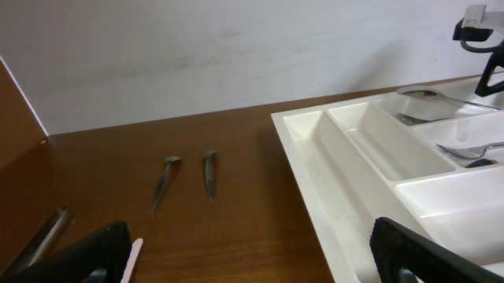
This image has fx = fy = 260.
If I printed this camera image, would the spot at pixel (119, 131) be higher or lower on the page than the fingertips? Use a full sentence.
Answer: The spot at pixel (119, 131) is higher in the camera image.
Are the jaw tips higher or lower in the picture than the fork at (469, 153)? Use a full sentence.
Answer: In the picture, the jaw tips appear lower than the fork at (469, 153).
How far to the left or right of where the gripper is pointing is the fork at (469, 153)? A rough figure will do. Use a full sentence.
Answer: To line the gripper up with the fork at (469, 153), it needs to move 31 cm right.
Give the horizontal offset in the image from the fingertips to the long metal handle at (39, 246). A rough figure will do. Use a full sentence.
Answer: The left/right gap between the gripper fingers and the long metal handle at (39, 246) measures 27 cm left.
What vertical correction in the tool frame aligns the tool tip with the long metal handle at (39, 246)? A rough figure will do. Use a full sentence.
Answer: In end-effector coordinates, the vertical delta from the gripper's pointing axis to the long metal handle at (39, 246) is 19 cm down.
